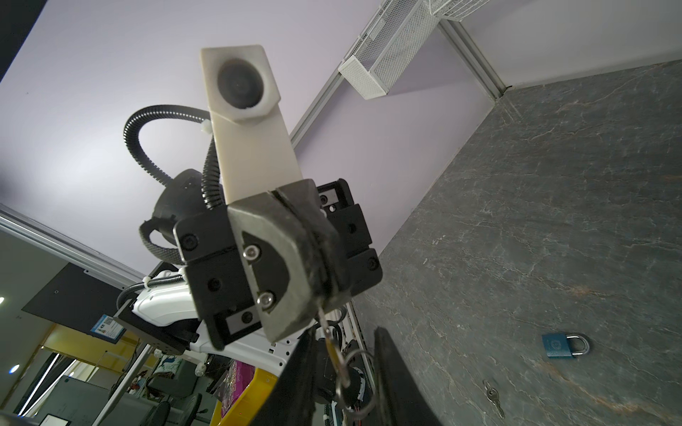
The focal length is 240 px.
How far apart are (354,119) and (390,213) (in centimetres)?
28.4

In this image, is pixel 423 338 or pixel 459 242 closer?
pixel 423 338

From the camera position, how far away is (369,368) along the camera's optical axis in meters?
0.508

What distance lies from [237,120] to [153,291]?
1.143 ft

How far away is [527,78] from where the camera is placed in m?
0.617

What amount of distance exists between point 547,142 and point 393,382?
0.575 metres

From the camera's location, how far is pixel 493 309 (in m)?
0.377

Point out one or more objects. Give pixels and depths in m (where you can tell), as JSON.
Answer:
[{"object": "ring", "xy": [356, 372]}, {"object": "blue padlock", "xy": [562, 345], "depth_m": 0.284}, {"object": "small key", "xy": [333, 349]}]

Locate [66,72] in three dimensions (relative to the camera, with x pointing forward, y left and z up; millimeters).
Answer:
(529, 617, 274)

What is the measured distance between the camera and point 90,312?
725 millimetres

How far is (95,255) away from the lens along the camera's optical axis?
0.641 m

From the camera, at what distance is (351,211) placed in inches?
6.22

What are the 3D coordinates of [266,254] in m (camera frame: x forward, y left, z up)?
(0.111, 0.036, -0.022)

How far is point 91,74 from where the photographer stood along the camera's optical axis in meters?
0.538

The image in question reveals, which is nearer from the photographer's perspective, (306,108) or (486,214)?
(486,214)

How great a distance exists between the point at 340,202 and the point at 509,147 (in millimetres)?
543

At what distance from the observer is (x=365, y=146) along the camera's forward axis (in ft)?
2.252

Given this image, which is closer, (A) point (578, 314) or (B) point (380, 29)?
(A) point (578, 314)
